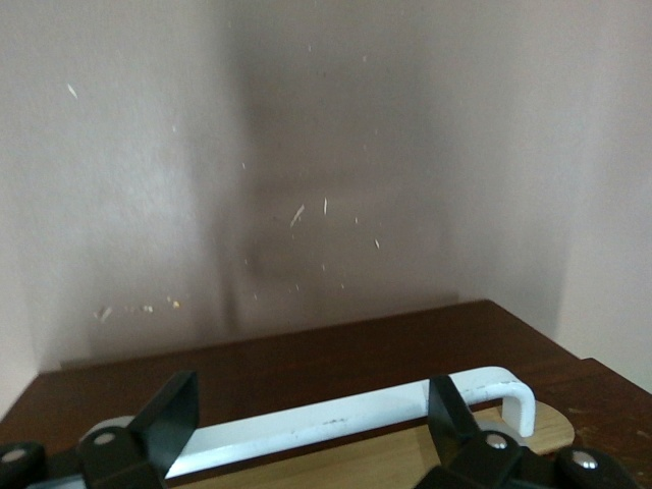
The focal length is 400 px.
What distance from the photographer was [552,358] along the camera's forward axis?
0.258m

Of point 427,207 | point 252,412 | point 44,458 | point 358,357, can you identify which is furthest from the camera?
point 427,207

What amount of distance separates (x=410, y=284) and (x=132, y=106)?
22.9 centimetres

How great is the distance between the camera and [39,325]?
10.02 inches

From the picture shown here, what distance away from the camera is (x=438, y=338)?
0.286 meters

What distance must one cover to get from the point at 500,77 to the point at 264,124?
0.176 m

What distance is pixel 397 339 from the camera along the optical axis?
0.943ft

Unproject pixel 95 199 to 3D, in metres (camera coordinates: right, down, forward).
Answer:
(-0.145, -0.031, 0.242)

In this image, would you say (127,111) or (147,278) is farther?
(147,278)

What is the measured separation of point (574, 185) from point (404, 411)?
0.873 ft

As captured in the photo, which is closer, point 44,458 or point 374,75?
point 44,458

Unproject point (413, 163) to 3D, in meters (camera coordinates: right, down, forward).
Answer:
(0.061, -0.062, 0.287)

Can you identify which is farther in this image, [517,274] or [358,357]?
[517,274]

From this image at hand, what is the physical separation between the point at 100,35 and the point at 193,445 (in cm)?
22.1

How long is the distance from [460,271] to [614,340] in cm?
20.5

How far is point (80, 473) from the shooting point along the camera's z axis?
0.101 metres

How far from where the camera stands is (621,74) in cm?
30.9

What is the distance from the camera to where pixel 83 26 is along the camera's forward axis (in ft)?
0.712

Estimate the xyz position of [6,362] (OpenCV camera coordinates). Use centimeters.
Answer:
(-21.1, 7.4, 25.6)

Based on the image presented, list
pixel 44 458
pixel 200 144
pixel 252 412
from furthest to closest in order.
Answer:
pixel 200 144
pixel 252 412
pixel 44 458

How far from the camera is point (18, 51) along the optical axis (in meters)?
0.213

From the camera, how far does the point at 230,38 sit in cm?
23.6

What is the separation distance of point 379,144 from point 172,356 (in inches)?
8.21
